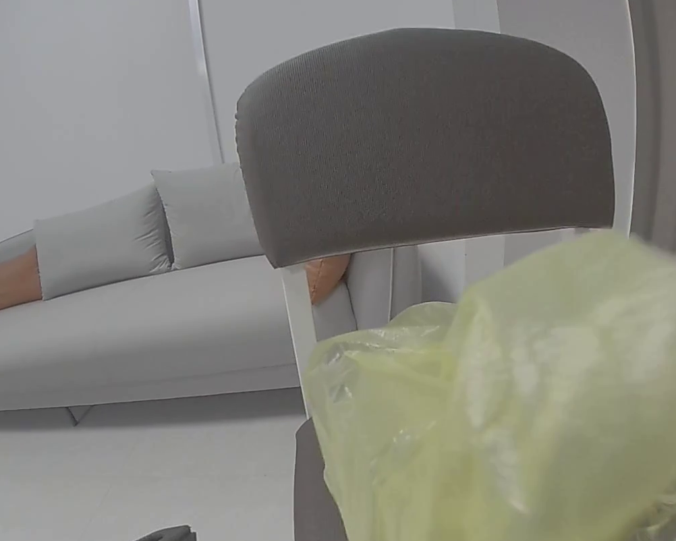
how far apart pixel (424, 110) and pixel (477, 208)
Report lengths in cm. About 10.2 centimeters
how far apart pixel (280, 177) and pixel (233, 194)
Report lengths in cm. About 106.4 centimeters
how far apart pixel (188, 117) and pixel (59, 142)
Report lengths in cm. About 71.5 centimeters
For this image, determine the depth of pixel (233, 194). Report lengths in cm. About 129.4 centimeters
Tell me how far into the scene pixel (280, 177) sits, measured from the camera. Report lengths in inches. About 12.1 inches
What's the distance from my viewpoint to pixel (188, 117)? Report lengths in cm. About 151.2 centimeters
